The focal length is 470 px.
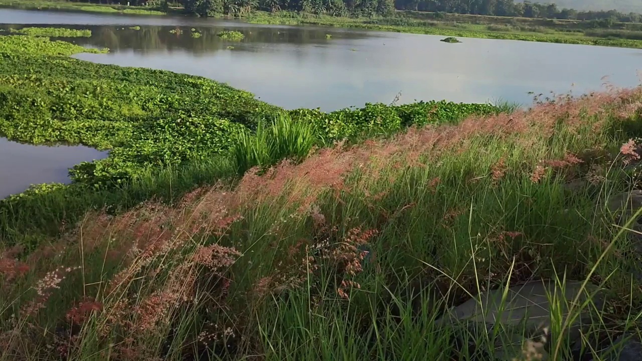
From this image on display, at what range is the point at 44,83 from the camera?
11133mm

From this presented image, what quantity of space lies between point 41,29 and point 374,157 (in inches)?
1202

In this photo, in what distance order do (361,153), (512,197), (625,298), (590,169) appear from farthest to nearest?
(361,153) → (590,169) → (512,197) → (625,298)

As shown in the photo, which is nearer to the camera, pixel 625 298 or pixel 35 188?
pixel 625 298

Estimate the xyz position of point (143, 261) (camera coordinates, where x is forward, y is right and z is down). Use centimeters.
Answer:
(181, -69, 31)

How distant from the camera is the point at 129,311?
1669 mm

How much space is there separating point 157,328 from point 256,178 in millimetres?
1554

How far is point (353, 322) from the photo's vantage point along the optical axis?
1.59 metres

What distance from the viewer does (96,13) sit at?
54031 millimetres

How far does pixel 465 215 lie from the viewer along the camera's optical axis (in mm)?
2322

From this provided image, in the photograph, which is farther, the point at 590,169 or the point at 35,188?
the point at 35,188

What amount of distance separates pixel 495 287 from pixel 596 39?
181 ft

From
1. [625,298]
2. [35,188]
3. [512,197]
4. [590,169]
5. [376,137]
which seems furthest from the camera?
[376,137]

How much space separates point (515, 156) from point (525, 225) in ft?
4.54

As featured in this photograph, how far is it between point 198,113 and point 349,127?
11.1 ft

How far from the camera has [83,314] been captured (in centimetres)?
166

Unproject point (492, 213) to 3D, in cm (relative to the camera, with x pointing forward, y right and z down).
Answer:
(247, 90, 18)

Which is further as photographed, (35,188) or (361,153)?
(35,188)

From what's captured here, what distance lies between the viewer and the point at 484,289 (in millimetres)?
1768

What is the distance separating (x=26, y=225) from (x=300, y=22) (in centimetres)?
6076

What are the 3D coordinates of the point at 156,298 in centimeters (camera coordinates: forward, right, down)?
(169, -59, 42)

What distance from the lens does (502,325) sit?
1440 mm

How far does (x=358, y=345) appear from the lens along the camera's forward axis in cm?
166
